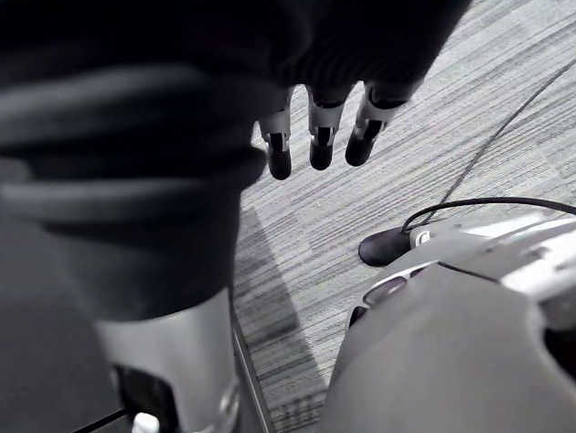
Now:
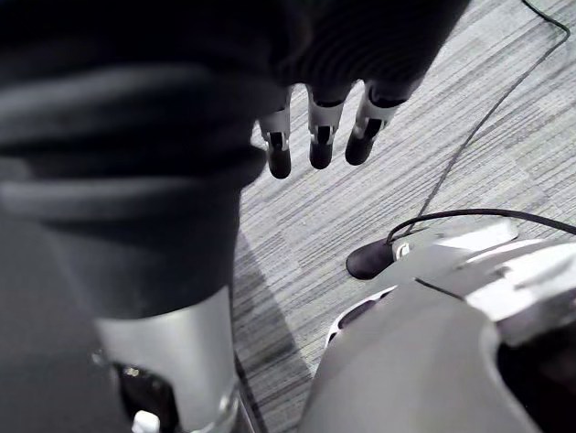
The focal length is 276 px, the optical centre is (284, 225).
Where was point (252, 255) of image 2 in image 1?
[263, 233]
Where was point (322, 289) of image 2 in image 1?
[331, 273]
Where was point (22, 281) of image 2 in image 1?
[43, 233]
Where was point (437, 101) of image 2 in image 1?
[470, 88]
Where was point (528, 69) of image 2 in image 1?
[569, 62]
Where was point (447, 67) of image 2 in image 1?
[484, 53]
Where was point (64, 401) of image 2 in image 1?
[81, 354]
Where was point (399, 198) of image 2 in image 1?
[419, 186]
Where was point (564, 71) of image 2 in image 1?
out of view
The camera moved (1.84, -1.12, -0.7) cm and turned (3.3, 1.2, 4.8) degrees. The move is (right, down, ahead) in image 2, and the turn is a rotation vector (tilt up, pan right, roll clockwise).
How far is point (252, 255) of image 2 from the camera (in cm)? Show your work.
Same point in image 1: (263, 233)
Lens distortion: small
Without the rotation = (263, 233) rotated by (-3.3, -1.2, -4.8) degrees = (259, 251)
Shift in x = 259 - 252 = 7 px, too small to triangulate
Estimated depth: about 72.9 cm
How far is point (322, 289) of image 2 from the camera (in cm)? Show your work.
Same point in image 1: (331, 273)
Lens distortion: small
Without the rotation = (331, 273) rotated by (-3.3, -1.2, -4.8) degrees = (330, 285)
Shift in x = 330 - 322 = 8 px, too small to triangulate
Estimated depth: about 64.1 cm
